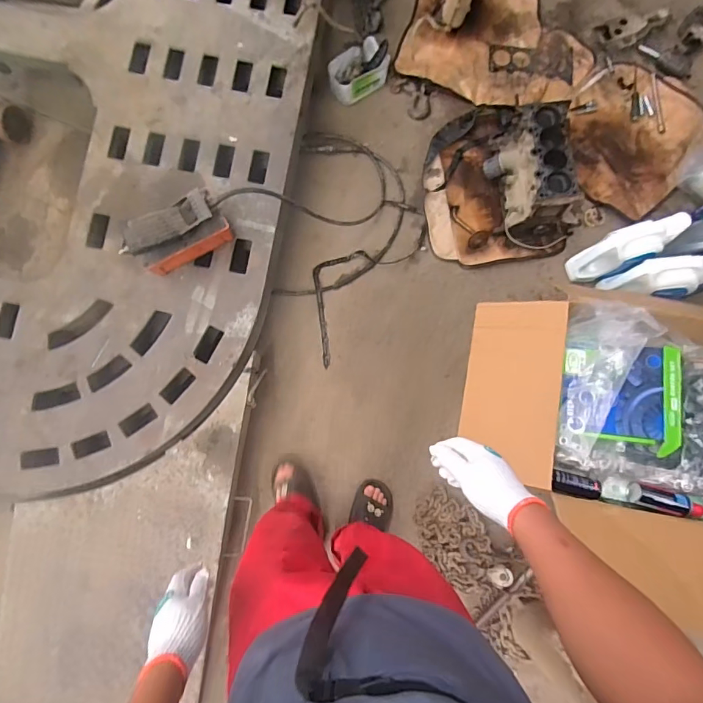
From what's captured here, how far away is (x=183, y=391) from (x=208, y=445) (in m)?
0.169

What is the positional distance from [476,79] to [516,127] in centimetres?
32.1

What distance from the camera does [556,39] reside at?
5.547 feet

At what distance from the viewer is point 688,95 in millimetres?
1664

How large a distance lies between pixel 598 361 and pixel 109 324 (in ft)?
4.391

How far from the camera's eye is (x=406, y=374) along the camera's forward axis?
4.697 feet

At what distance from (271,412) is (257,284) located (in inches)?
16.29

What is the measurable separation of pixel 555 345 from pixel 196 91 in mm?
1267

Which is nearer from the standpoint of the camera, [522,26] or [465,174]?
[465,174]

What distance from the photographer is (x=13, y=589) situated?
1268mm

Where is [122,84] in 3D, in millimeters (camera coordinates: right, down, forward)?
(-688, -803, 1322)

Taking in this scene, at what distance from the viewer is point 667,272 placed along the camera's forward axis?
131.1 cm

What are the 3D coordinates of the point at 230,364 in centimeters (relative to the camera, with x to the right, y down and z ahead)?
(-34.9, 3.6, 126.5)

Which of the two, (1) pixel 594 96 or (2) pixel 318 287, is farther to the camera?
(1) pixel 594 96

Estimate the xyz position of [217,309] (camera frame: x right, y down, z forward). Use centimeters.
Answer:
(-38.8, -12.3, 127.4)

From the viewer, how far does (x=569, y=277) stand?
4.943ft

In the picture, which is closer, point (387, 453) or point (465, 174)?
point (387, 453)

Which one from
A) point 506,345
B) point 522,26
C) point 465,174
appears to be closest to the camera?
point 506,345

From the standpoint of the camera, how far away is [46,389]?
4.045 ft

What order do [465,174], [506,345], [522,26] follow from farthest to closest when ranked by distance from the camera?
[522,26], [465,174], [506,345]

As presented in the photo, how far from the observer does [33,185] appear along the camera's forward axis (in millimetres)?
1429

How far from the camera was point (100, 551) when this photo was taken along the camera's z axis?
1.232 m

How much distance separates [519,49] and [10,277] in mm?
1970
